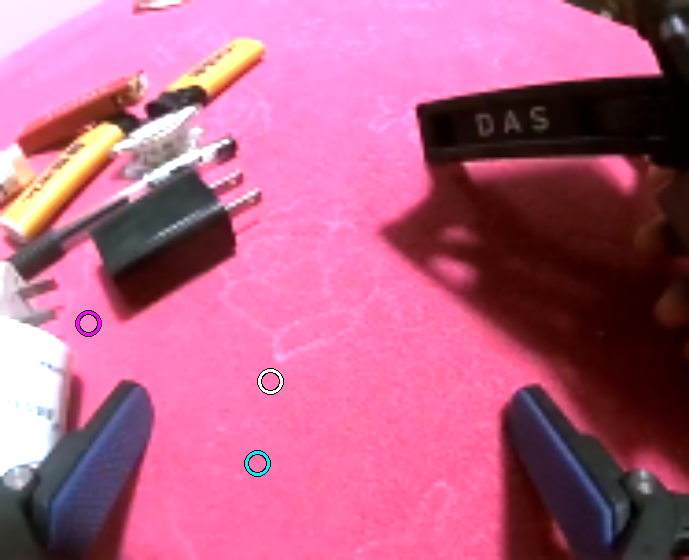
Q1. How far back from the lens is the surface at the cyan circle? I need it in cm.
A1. Roughly 10.2 cm.

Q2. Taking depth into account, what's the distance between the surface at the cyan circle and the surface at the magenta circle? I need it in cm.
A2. Roughly 7.3 cm.

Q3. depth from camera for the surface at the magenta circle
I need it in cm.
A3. Roughly 12.2 cm.

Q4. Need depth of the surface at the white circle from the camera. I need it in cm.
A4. Roughly 11.6 cm.

